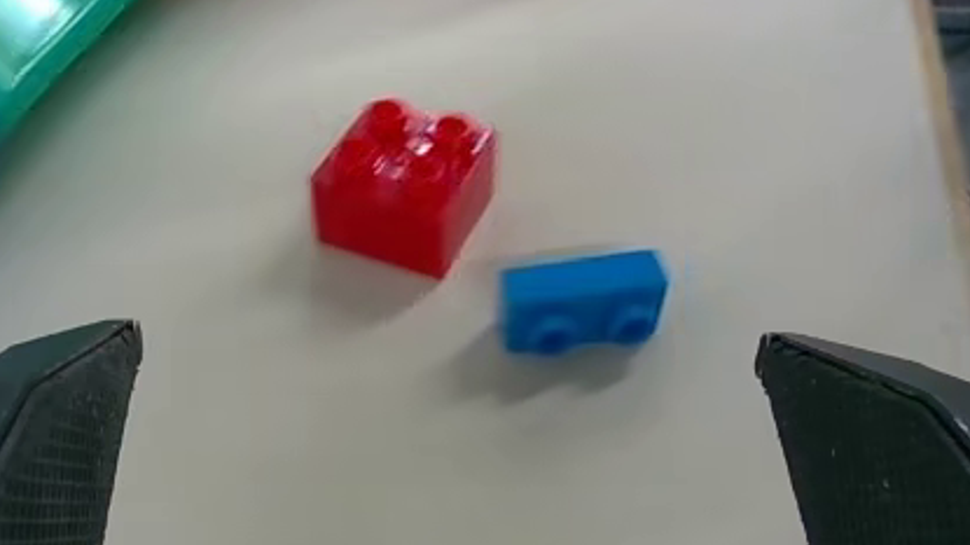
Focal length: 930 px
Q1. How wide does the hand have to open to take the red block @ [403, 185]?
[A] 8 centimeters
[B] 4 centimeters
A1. B

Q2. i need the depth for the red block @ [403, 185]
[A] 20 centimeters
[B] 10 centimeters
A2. A

